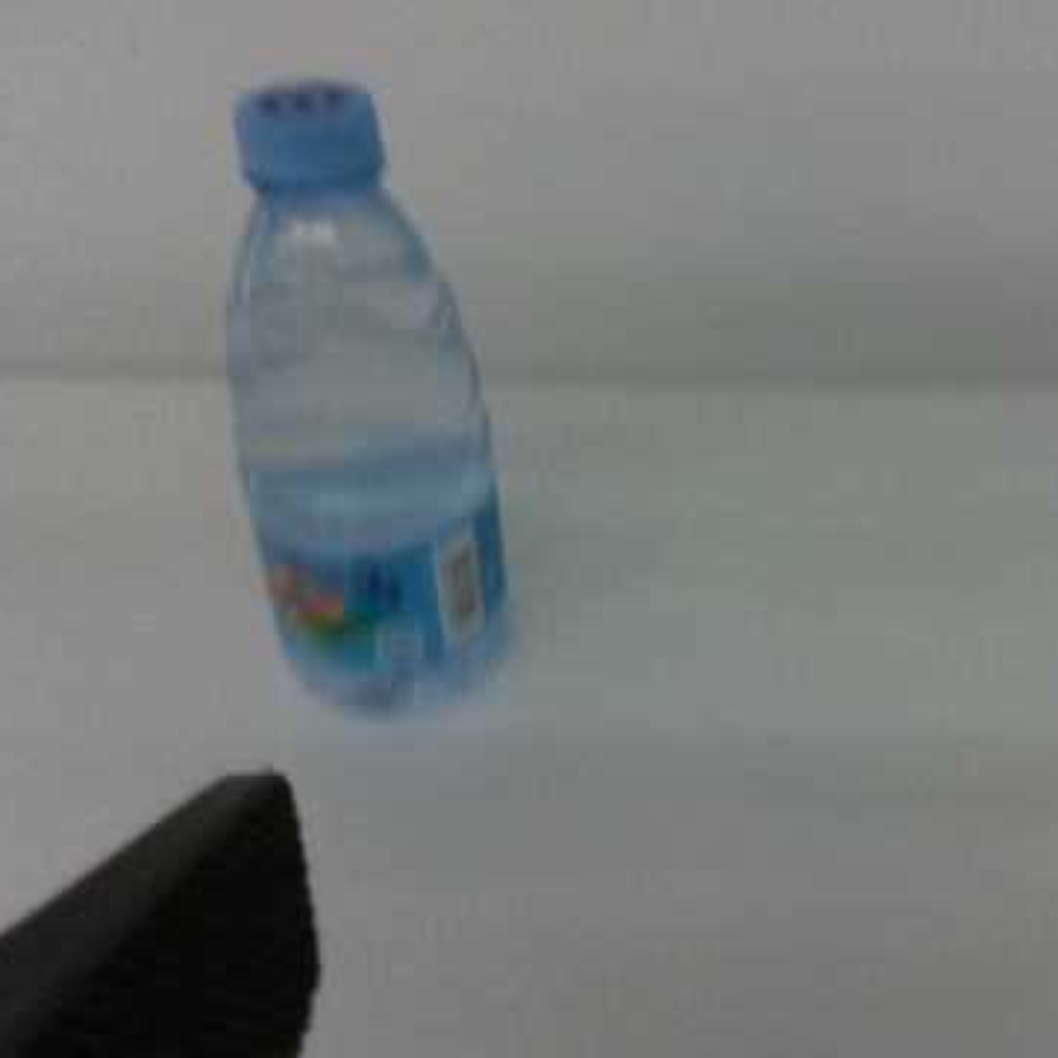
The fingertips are 16.7 cm off the tabletop.
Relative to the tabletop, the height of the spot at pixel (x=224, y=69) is 10.2 cm.
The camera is 26.0 cm above the tabletop.
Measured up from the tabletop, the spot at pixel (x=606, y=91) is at 10.0 cm.
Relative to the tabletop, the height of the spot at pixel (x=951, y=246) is 4.1 cm.
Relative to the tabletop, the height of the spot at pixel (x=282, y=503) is 6.6 cm.
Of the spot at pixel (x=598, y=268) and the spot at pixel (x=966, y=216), the spot at pixel (x=598, y=268) is lower.
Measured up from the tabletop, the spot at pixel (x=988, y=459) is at 0.0 cm.
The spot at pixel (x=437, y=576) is 4.6 cm above the tabletop.
